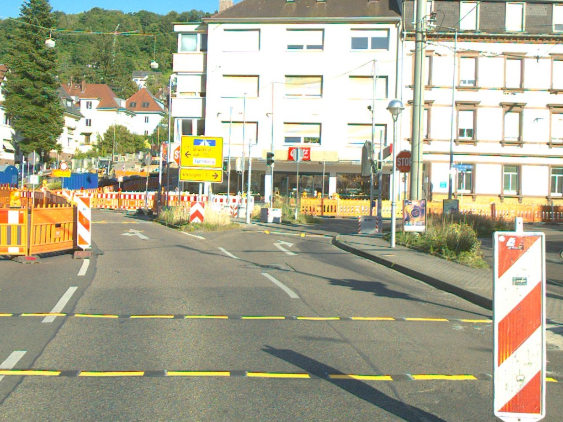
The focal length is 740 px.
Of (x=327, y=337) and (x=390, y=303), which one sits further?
(x=390, y=303)

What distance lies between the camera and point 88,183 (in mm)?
56704

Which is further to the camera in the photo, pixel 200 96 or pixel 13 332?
pixel 200 96

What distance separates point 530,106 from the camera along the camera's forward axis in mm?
48785

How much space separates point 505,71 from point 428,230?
29.9 m

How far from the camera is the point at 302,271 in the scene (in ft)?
46.3

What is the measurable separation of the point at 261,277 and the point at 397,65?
3757 cm

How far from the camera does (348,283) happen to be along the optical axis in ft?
40.5

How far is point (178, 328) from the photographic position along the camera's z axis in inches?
320

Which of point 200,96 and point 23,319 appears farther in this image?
point 200,96

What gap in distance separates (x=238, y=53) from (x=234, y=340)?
141ft

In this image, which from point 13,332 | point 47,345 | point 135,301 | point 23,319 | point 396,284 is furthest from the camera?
point 396,284

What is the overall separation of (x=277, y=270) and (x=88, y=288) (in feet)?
14.3

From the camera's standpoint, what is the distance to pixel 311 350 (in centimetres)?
715

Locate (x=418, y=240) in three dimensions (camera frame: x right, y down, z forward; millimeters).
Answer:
(3652, 735, 20073)

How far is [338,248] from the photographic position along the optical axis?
20.5 metres

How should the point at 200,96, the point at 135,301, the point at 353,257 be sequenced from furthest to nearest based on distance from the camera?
the point at 200,96, the point at 353,257, the point at 135,301

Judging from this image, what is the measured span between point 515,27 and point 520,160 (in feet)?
27.2

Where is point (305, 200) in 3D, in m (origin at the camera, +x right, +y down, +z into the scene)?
(1.39, -0.61, 42.67)

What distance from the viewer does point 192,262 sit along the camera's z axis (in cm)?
1559

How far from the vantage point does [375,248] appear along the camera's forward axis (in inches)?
749

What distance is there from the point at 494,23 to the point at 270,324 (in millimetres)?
44345

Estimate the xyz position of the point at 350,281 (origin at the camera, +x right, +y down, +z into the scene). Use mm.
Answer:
(1166, 1133, 12714)
